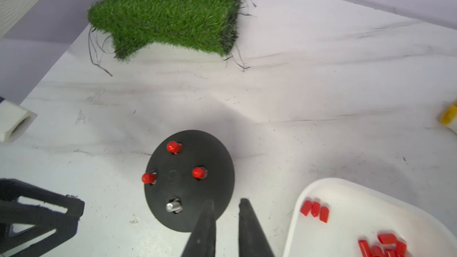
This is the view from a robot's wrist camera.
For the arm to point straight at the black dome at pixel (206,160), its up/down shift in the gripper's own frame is 6.2 cm down.
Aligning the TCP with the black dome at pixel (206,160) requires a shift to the left.
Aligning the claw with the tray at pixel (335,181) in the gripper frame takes 13.0 cm right and 8.8 cm down.
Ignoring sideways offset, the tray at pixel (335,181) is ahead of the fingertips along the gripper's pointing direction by 9.7 cm.
